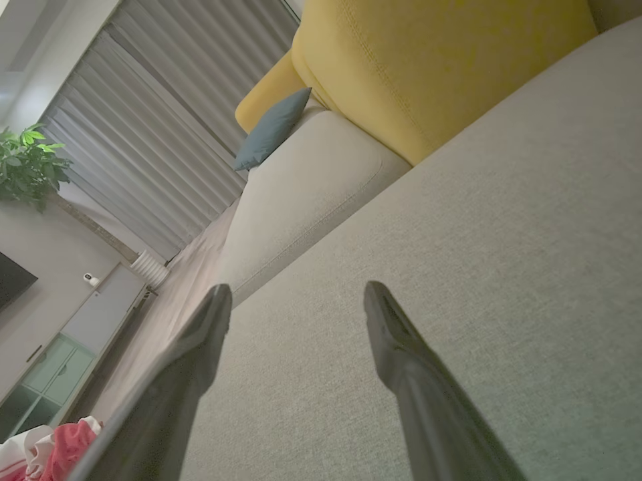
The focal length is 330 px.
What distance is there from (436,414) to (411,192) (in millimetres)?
355

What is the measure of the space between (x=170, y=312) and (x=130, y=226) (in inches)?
88.36

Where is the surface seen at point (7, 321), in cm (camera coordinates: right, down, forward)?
(-239.1, 60.4, 222.0)

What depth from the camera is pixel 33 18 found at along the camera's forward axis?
2.734 meters

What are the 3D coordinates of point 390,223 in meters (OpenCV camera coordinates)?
(0.076, -0.018, 0.374)

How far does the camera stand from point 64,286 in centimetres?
278.4

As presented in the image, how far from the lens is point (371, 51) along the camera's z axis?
0.512 m

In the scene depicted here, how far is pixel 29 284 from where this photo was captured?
2462 millimetres

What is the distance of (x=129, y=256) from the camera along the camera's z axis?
133.62 inches

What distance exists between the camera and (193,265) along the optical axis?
3.027m

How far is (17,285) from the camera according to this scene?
2370 millimetres

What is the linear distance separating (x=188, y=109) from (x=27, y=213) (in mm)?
1919

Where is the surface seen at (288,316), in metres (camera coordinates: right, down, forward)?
(-0.037, 0.088, 0.369)

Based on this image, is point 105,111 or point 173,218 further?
point 173,218

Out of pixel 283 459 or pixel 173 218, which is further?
pixel 173 218

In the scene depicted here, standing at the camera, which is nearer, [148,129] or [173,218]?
[148,129]

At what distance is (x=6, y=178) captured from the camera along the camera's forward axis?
2.754 metres

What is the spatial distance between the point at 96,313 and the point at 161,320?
2.049ft

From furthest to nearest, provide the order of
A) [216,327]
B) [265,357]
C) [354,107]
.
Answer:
[354,107] → [265,357] → [216,327]

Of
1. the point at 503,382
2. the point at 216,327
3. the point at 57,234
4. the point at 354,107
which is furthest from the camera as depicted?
the point at 57,234

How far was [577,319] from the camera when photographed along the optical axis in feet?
0.602

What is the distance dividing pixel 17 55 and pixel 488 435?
4.408 metres

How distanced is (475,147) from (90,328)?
290.9 centimetres
